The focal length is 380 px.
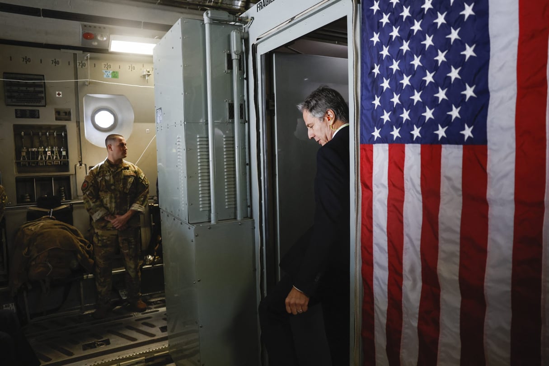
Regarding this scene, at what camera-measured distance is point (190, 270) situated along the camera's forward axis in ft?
9.39

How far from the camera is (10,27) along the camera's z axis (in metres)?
4.30

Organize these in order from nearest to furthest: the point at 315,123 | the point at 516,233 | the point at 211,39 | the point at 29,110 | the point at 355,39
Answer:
the point at 516,233, the point at 355,39, the point at 315,123, the point at 211,39, the point at 29,110

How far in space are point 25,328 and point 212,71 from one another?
3455 mm

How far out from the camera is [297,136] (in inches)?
114

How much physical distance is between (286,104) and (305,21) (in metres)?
0.73

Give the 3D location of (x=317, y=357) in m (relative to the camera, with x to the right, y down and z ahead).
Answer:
(0.31, 1.27, 2.77)

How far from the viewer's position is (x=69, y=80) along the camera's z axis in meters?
4.73

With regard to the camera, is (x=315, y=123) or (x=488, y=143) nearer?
(x=488, y=143)

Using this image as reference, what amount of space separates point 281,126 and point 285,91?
0.26 metres

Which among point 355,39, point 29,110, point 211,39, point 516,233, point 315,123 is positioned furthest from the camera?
point 29,110

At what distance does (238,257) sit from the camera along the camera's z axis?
290 cm

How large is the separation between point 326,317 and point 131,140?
149 inches

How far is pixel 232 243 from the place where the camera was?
2.87 metres

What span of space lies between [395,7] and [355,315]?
141 centimetres

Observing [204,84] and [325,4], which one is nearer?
[325,4]

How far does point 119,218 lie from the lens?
14.7 ft

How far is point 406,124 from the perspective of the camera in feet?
5.14

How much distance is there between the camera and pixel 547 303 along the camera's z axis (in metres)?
1.15

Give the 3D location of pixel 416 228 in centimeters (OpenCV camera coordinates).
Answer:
(58, 19, 155)

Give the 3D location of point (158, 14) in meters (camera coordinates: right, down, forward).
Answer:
(-1.43, -2.08, 4.70)

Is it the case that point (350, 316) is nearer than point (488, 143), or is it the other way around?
point (488, 143)

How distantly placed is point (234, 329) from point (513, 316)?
210 cm
